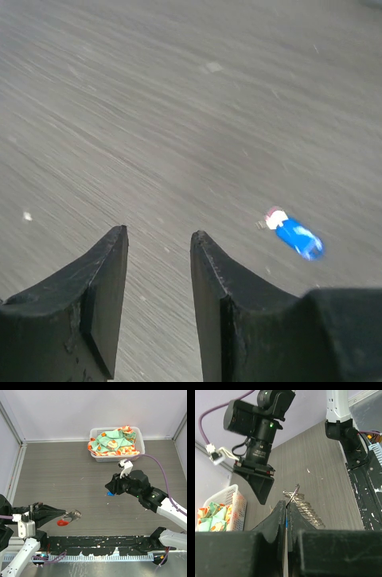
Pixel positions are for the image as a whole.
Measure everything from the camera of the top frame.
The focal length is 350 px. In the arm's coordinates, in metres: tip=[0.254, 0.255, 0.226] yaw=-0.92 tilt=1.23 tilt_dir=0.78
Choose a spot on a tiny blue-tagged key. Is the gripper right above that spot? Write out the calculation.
Tiny blue-tagged key: at (297, 236)
Where the gripper would land: (235, 279)
Error right in the picture ≈ 0.061 m
Error up in the picture ≈ 0.035 m
Picture right, in the arm's axes = (cos(yaw), sin(yaw)) = (cos(-0.92), sin(-0.92)) = (0.606, -0.796)
Picture up, in the arm's axes = (-sin(yaw), cos(yaw)) = (0.796, 0.606)
Move = error right * picture right + error up * picture up = 0.061 * (0.606, -0.796) + 0.035 * (0.796, 0.606) = (0.065, -0.027) m
Goal = tip + move = (0.254, 0.255) + (0.065, -0.027) = (0.319, 0.228) m
Distance to move = sqrt(0.065^2 + (-0.027)^2) = 0.070 m
Lined up (within 0.02 m)? 0.070 >= 0.02, so no
